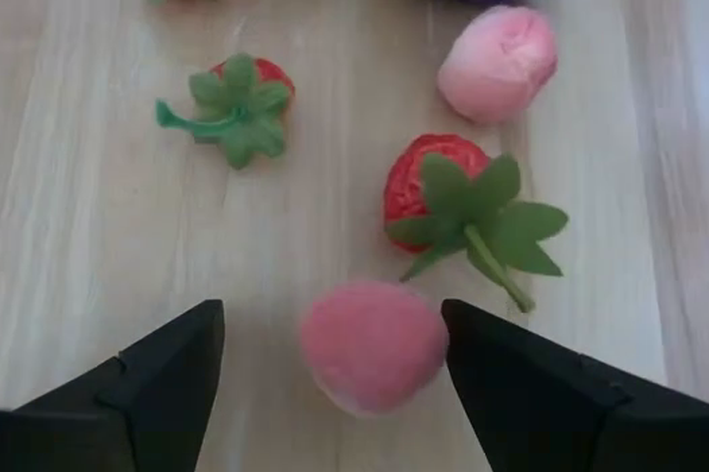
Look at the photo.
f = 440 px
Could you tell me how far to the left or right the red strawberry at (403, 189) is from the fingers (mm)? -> right: 16
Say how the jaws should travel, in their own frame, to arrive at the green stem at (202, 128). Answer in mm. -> left: 34, up: 45 and forward: 19
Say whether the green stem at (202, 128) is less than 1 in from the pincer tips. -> No
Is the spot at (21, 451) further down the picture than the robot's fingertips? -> Yes
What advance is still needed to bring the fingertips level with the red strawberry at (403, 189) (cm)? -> 0.7
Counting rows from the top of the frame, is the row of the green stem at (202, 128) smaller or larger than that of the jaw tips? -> Smaller
